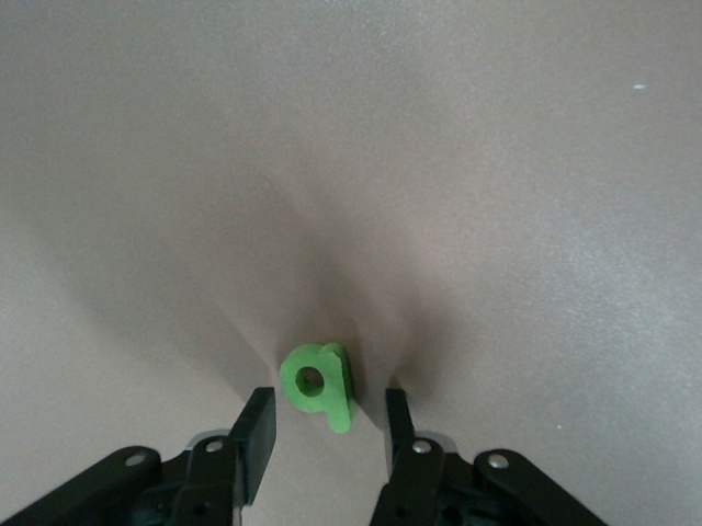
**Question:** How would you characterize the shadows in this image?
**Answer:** Soft, diffuse and overlapping

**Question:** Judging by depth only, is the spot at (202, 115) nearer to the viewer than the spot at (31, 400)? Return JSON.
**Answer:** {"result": true}

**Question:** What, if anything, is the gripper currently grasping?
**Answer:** Nothing; its jaws are open

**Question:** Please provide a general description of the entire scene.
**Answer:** A small green piece shaped like a letter, with a round hole in it, rests on a plain greyish-beige surface. Two black gripper fingers with visible metal screws extend from the bottom of the image, one on either side of the piece. Soft shadows spread across the otherwise mostly empty surface.

